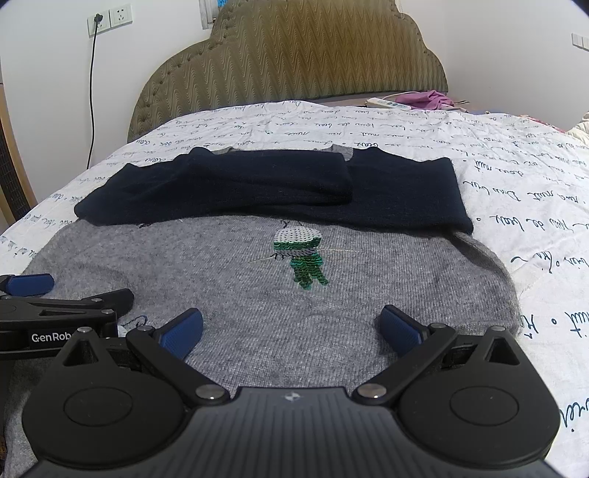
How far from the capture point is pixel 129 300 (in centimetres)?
15.9

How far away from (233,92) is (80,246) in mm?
958

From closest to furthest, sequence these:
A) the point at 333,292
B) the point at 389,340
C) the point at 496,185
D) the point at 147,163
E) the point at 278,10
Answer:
the point at 389,340 < the point at 333,292 < the point at 496,185 < the point at 147,163 < the point at 278,10

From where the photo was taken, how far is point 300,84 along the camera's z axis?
1.09 m

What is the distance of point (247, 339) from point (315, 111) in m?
0.63

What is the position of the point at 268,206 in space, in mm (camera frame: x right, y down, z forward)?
(-20, -34, 235)

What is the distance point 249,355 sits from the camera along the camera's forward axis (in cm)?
12.5

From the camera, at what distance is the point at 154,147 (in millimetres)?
541

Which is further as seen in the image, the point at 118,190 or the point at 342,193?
the point at 118,190

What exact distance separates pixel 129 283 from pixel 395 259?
191 millimetres

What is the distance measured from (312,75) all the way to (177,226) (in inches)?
46.15

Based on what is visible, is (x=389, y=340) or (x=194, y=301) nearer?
(x=389, y=340)

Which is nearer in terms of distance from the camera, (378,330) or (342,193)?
(378,330)

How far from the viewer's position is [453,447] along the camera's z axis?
0.03m

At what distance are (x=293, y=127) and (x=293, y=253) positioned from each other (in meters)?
0.40

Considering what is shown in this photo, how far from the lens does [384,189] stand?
25.3 centimetres

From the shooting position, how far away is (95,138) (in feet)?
2.53

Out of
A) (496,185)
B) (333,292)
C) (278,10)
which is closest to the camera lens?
(333,292)

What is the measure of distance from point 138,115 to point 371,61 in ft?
3.93

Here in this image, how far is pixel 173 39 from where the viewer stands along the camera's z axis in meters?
0.76

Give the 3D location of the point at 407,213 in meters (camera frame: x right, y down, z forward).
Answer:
(0.095, -0.027, 0.211)

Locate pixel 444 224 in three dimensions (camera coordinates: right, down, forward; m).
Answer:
(0.118, -0.017, 0.189)

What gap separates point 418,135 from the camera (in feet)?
1.44
